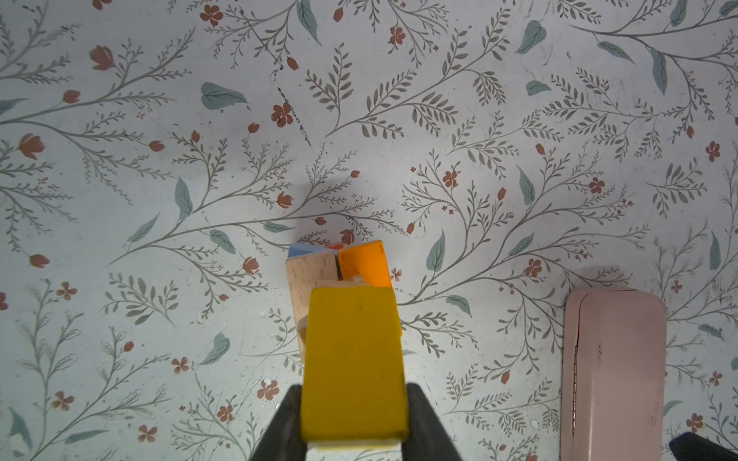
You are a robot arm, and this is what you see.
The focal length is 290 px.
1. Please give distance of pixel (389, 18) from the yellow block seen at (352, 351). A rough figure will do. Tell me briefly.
The distance is about 24 centimetres.
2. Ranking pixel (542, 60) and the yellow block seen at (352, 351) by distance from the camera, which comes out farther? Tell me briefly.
The more distant is pixel (542, 60).
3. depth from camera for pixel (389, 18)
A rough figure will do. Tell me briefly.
23 centimetres, roughly.
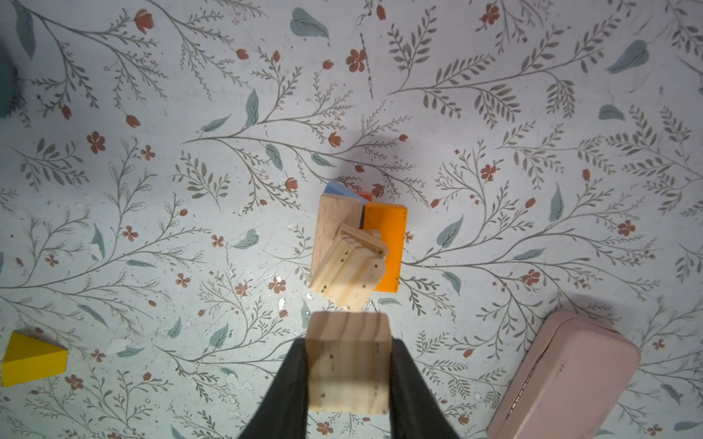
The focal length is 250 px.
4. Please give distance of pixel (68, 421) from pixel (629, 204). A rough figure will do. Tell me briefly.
The distance is about 62 centimetres.
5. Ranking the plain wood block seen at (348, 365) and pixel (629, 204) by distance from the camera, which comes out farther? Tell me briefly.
The more distant is pixel (629, 204).
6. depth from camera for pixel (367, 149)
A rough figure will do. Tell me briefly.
21 centimetres, roughly.
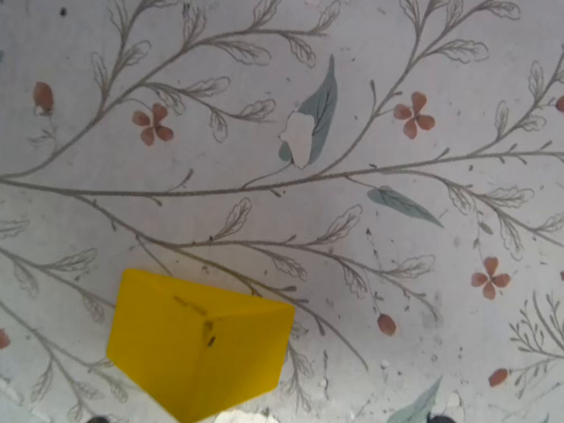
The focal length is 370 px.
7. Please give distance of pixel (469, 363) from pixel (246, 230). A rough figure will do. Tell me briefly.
The distance is about 10 centimetres.
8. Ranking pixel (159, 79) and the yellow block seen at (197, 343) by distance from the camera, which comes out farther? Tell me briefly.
The more distant is pixel (159, 79).
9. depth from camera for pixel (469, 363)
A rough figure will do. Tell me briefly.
14 centimetres, roughly.
